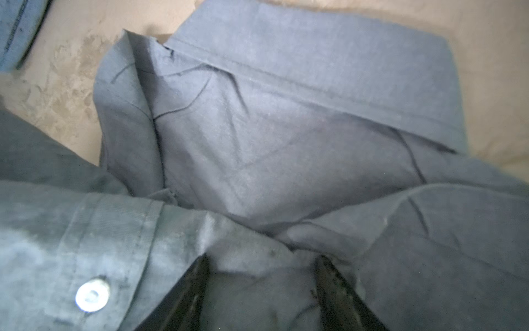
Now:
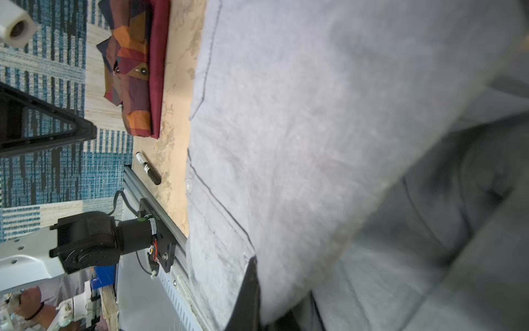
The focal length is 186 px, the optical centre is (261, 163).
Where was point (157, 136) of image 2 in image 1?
out of view
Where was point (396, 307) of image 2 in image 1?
out of view
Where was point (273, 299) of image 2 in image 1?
moved
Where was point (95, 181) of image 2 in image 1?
out of view
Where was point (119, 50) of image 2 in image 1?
out of view
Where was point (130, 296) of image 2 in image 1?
out of view
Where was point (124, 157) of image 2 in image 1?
out of view
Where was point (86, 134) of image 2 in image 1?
out of view
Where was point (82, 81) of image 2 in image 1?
out of view
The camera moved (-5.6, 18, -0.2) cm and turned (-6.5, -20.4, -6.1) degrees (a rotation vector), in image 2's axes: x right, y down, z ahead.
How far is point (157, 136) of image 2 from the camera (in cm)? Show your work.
Same point in image 1: out of view, so can't triangulate
Depth ≈ 40.2 cm
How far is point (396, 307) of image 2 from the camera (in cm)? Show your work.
Same point in image 1: out of view, so can't triangulate
Depth ≈ 12.1 cm
